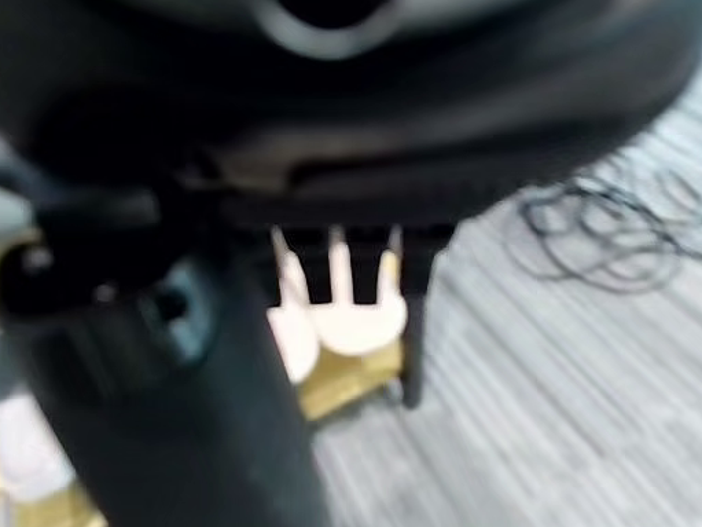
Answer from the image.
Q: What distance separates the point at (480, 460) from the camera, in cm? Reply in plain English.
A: The point at (480, 460) has a depth from the camera of 52.5 centimeters.
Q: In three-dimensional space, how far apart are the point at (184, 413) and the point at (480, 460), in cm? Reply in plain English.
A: The Euclidean distance from the point at (184, 413) to the point at (480, 460) measures 55.7 centimeters.
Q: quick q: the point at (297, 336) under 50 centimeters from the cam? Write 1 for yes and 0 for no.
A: 1
